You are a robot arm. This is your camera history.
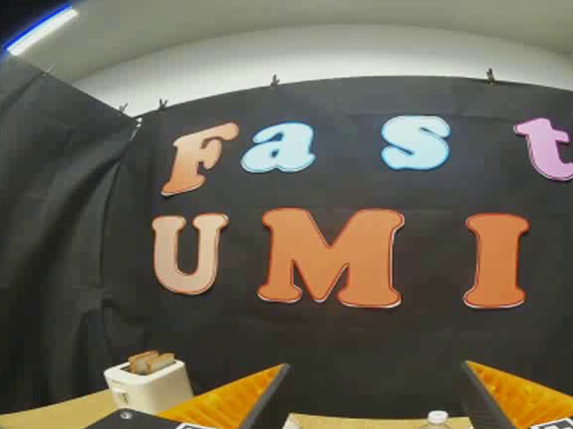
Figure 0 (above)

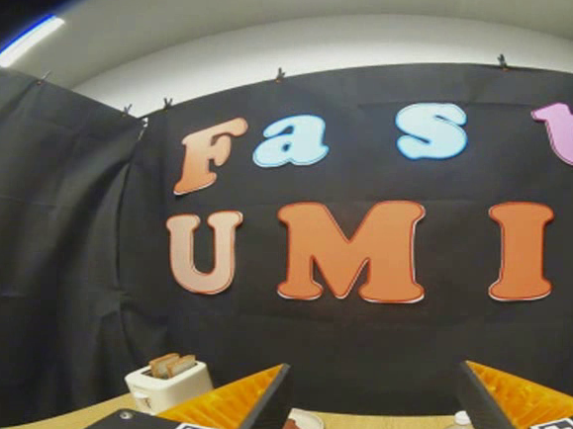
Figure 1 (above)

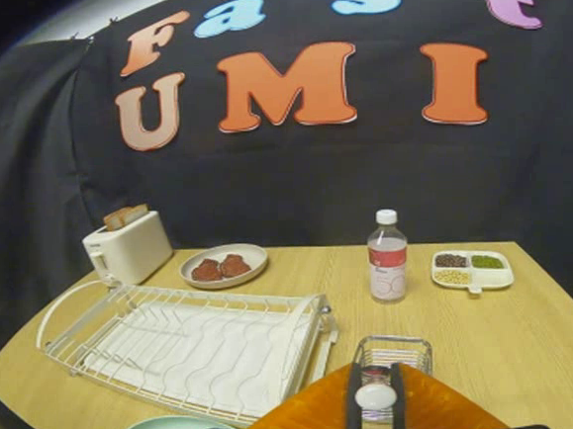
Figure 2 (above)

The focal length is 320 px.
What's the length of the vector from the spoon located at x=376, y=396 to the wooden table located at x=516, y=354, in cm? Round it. 36
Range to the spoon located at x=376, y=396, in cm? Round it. 9
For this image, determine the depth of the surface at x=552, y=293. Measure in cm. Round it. 40
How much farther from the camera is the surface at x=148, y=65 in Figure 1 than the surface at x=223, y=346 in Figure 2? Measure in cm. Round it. 136
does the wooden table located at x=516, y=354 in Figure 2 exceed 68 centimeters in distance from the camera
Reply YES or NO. NO
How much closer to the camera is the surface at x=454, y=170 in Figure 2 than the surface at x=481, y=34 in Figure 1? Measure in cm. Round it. 51
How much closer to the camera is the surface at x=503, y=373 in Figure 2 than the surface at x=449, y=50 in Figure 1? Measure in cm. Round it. 92
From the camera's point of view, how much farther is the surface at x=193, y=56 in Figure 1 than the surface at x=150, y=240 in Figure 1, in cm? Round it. 60
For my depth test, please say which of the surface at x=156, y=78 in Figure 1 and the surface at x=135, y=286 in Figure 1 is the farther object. surface at x=156, y=78 in Figure 1
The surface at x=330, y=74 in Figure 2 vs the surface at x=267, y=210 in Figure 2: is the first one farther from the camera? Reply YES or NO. NO
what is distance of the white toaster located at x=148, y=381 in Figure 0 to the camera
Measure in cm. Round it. 55
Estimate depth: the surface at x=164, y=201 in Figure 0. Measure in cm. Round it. 102
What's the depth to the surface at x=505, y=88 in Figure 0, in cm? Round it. 79
